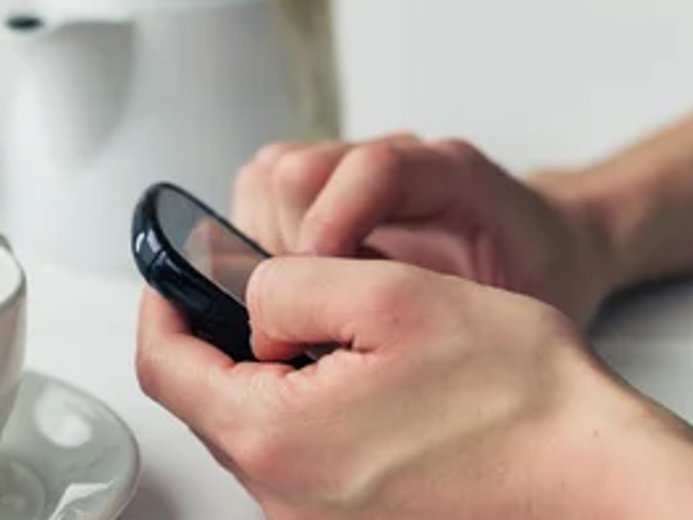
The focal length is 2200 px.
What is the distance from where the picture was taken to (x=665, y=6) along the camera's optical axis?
1.38 meters

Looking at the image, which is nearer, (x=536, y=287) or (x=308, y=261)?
(x=308, y=261)

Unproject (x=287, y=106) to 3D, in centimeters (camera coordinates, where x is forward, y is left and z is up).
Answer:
(93, 2, 6)

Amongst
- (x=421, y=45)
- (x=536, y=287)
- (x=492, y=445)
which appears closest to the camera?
(x=492, y=445)

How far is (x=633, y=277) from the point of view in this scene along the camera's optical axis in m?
0.90

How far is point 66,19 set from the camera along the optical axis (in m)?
0.86

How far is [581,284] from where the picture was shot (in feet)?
2.83

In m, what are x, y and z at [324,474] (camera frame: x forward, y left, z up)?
(0.64, 0.01, -0.06)

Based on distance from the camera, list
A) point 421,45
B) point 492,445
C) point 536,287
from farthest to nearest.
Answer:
point 421,45 > point 536,287 > point 492,445

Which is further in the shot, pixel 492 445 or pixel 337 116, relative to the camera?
pixel 337 116

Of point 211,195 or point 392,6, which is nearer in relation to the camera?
point 211,195

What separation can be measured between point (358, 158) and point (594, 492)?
0.69 feet

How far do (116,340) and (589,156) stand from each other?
33 centimetres

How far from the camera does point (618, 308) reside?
89 centimetres

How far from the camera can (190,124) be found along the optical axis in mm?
896

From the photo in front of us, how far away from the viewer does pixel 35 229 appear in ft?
2.97

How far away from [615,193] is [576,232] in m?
0.05

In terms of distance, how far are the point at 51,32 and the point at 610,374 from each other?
0.33 metres

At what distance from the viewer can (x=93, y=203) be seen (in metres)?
0.89

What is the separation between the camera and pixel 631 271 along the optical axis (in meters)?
0.90

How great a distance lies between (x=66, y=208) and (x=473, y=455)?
0.32m

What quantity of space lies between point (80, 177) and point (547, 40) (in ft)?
1.54

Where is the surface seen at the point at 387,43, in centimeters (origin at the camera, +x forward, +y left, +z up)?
(126, -2, 12)
